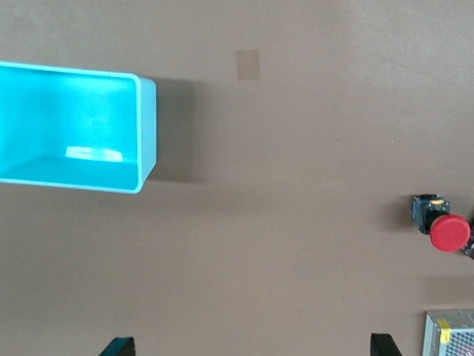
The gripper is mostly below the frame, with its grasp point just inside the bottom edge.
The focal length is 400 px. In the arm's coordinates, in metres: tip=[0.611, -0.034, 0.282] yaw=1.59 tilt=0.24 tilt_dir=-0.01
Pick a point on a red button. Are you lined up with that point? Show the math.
Red button: at (448, 230)
Where the gripper would land: (272, 167)
Gap right in the image ≈ 0.169 m
Gap up in the image ≈ -0.045 m
Image right, in the arm's axes = (cos(yaw), sin(yaw)) = (cos(1.59), sin(1.59)) = (-0.019, 1.000)
Image up, in the arm's axes = (-sin(yaw), cos(yaw)) = (-1.000, -0.019)
Move = gap right × image right + gap up × image up = 0.169 × (-0.019, 1.000) + (-0.045) × (-1.000, -0.019) = (0.042, 0.170) m
Goal = tip + move = (0.611, -0.034) + (0.042, 0.170) = (0.653, 0.136) m
Distance to move = √(0.042² + 0.170²) = 0.175 m
Lined up (within 0.02 m)? 0.175 ≥ 0.02, so no
